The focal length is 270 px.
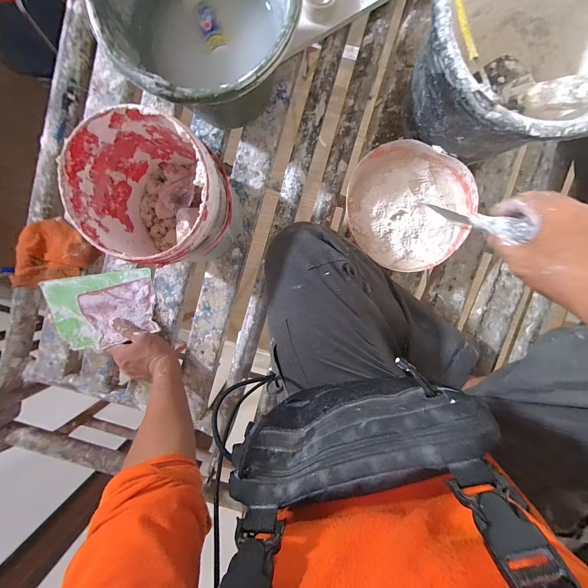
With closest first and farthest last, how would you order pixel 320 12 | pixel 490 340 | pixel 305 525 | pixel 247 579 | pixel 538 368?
1. pixel 247 579
2. pixel 305 525
3. pixel 538 368
4. pixel 320 12
5. pixel 490 340

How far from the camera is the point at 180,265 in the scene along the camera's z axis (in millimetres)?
505

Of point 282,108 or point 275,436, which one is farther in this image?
point 282,108

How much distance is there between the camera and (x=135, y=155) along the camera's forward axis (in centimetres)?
39.2

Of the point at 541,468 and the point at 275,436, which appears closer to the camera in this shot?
the point at 275,436

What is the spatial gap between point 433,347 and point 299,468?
336 mm

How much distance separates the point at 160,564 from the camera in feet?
0.708

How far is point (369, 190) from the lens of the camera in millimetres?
477

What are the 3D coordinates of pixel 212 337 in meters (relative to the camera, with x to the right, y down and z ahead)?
(-0.160, 0.086, 0.520)

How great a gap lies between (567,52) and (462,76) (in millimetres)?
271

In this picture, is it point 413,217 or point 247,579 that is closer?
point 247,579

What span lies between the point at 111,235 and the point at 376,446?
1.352ft

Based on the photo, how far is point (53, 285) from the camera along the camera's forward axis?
1.555 ft

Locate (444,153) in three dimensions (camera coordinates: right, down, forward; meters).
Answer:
(0.237, -0.222, 0.418)

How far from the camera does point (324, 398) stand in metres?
0.280

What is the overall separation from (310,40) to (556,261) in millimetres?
500

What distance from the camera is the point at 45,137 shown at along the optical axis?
0.478m

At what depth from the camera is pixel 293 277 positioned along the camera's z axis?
36.9cm

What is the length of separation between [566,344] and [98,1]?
2.397 ft

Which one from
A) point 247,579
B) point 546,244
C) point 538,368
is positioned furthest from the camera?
point 538,368

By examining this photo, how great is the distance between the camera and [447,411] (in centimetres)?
22.2

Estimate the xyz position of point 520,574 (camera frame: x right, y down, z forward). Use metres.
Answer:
(0.126, 0.156, 0.147)

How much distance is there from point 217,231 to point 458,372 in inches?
18.56
